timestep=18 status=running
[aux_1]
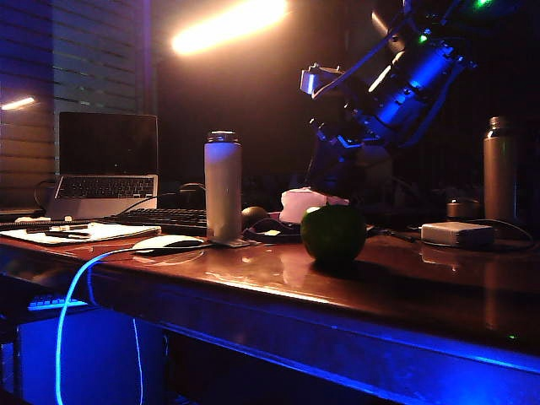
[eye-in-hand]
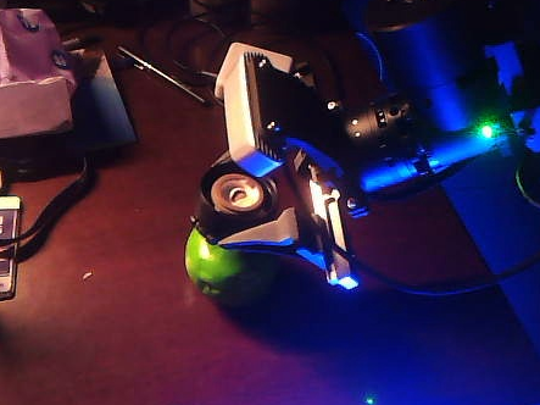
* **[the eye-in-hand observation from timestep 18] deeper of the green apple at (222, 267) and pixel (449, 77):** The green apple at (222, 267)
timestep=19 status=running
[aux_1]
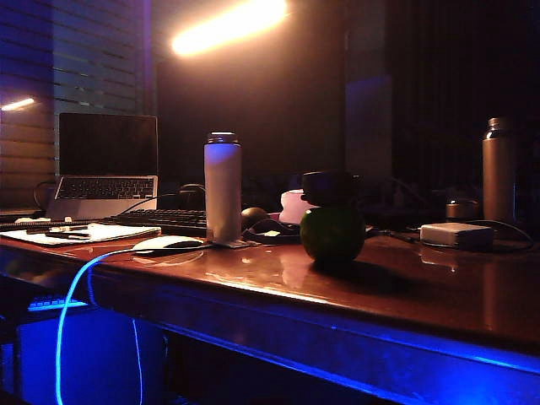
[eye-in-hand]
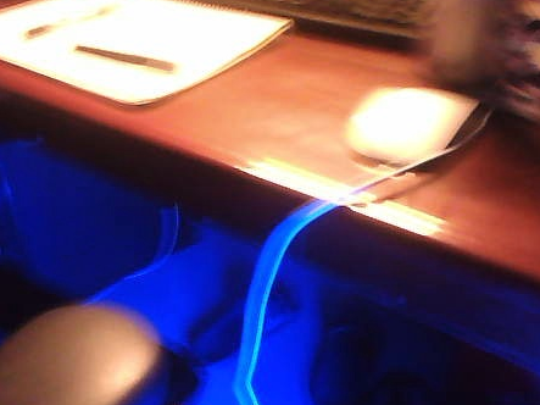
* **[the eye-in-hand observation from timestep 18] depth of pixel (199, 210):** 41.4 centimeters
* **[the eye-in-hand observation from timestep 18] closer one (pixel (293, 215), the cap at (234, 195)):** Pixel (293, 215)
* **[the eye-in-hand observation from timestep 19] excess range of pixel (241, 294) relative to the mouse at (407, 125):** 92.1 centimeters
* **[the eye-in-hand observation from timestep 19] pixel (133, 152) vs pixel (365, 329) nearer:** Pixel (133, 152)
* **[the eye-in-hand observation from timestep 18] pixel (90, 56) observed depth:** 64.0 centimeters
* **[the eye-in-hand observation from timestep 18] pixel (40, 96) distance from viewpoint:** 51.5 centimeters
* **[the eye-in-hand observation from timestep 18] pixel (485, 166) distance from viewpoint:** 159.9 centimeters
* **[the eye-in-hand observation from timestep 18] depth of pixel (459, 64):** 30.2 centimeters
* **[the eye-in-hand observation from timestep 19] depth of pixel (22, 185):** 104.3 centimeters
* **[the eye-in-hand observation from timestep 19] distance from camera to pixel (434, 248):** 32.2 centimeters
